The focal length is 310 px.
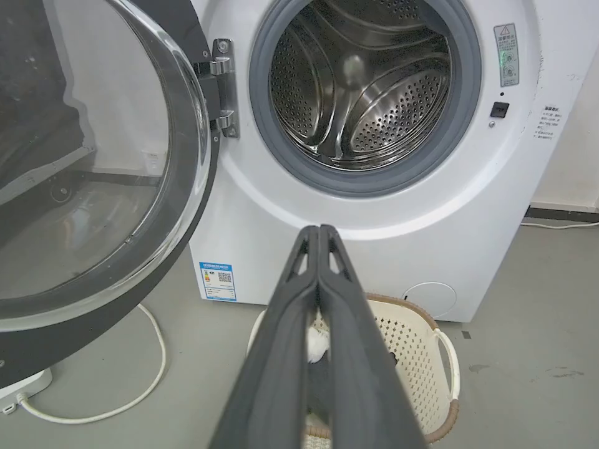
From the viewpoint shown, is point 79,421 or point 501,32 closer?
point 501,32

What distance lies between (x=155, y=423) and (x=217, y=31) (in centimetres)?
62.2

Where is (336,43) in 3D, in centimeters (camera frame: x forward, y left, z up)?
(72.7, -8.9, 44.4)

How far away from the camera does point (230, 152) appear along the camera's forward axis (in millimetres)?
522

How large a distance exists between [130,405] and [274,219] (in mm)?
404

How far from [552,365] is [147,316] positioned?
34.82 inches

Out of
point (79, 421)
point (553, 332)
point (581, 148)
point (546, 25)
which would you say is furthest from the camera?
point (581, 148)

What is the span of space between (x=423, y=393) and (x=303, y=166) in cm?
42.6

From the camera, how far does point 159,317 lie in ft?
2.32

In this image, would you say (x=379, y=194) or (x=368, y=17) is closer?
(x=379, y=194)

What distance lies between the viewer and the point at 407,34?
2.294 feet

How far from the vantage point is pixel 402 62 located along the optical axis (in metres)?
0.74

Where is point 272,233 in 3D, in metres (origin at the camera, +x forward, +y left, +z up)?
(0.581, 0.050, -0.017)

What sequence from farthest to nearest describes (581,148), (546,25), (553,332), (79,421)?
(581,148) > (553,332) > (79,421) > (546,25)

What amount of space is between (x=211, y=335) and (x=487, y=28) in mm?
719

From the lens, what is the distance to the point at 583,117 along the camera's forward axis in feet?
2.78

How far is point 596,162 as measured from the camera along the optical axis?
0.92m

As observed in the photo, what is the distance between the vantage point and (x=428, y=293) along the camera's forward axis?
616 mm

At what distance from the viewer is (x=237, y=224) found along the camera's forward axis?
579 millimetres

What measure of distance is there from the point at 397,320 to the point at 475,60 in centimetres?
44.4

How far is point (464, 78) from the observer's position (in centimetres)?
40.5

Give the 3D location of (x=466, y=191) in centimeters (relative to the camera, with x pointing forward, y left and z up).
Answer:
(49.2, -28.2, 5.6)

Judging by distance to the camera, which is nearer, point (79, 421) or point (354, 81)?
point (79, 421)
